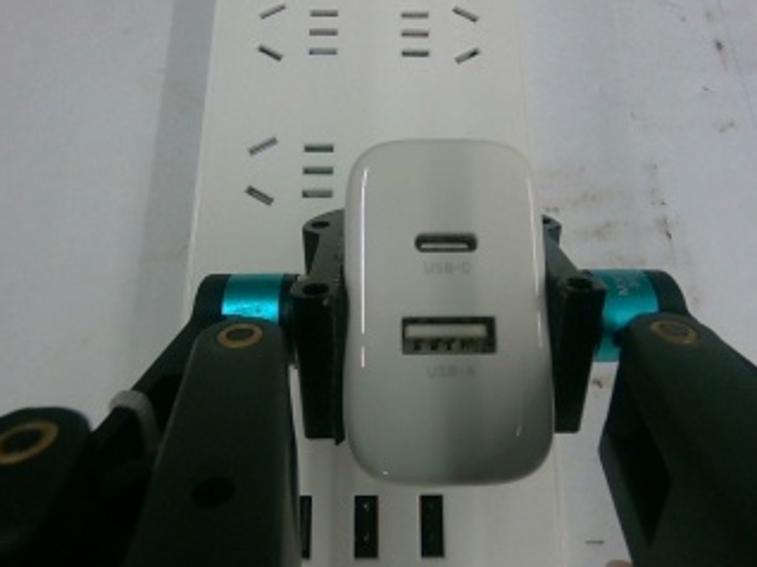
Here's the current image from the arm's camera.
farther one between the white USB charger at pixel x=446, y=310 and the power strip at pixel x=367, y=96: power strip
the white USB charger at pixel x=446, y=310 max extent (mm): 61
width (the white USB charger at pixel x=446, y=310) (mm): 33
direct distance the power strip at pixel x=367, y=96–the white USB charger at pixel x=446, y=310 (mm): 74
